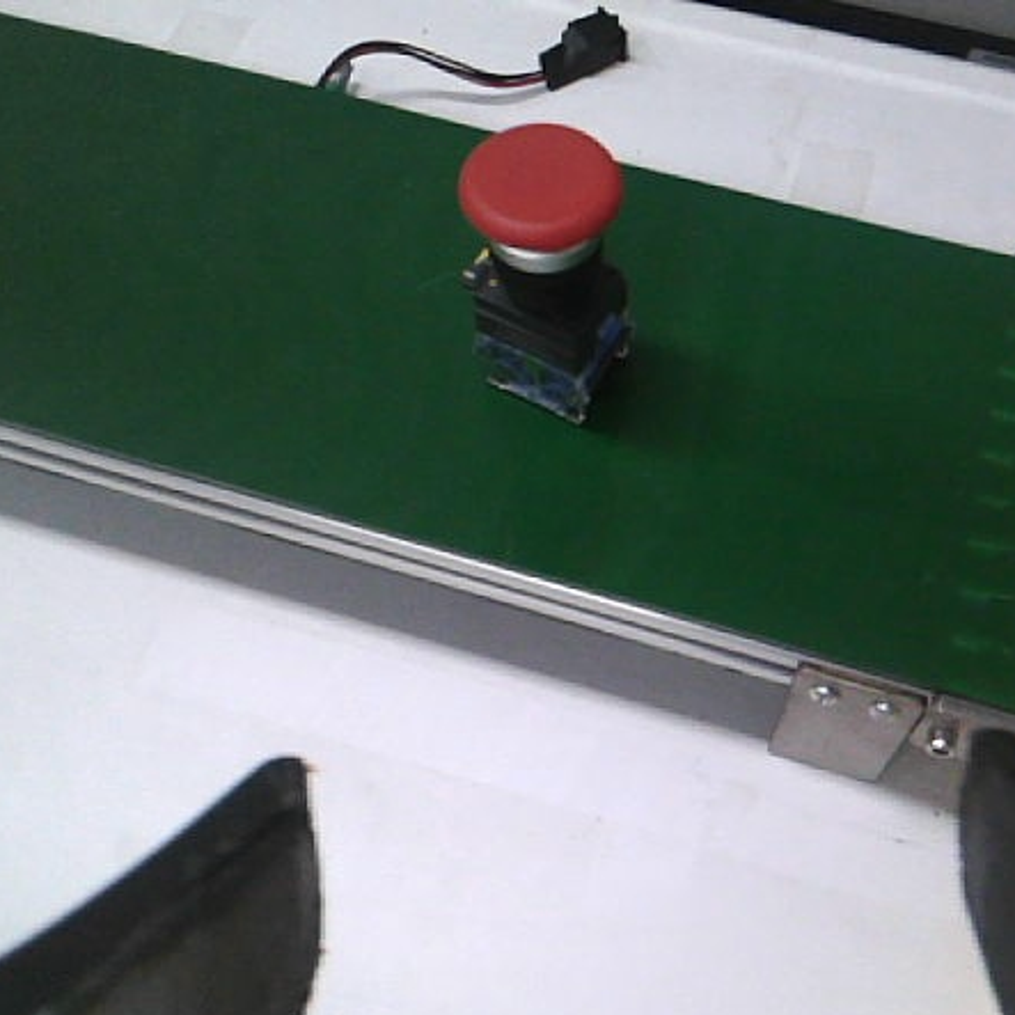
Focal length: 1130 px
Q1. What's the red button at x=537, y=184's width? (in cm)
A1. 3.7 cm

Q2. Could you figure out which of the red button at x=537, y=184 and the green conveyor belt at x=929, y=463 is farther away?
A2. the green conveyor belt

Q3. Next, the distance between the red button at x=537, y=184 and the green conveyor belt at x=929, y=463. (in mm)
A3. 135 mm

